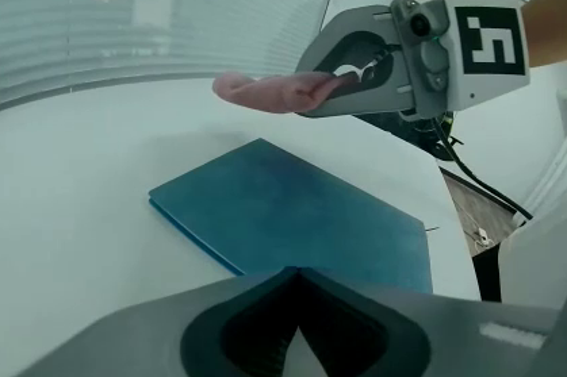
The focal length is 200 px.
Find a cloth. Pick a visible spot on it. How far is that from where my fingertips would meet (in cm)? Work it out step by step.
Where the fingertips would meet: pixel (306, 265), depth ≈ 11.0 cm
Cloth: pixel (261, 92), depth ≈ 14.5 cm
Forward = object depth − fingertip depth = 14.5 − 11.0 = 3.5 cm
Right of the fingertips ≈ -3.1 cm
Down from the fingertips ≈ -11.2 cm
Straight-line distance = √(forward² + right² + down²) = √(3.5² + (-3.1)² + (-11.2)²) = 12.1 cm
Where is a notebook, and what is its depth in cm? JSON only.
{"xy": [292, 220], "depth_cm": 15.4}
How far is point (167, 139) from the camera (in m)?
0.205
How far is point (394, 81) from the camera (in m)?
0.151
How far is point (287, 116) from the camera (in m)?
0.390
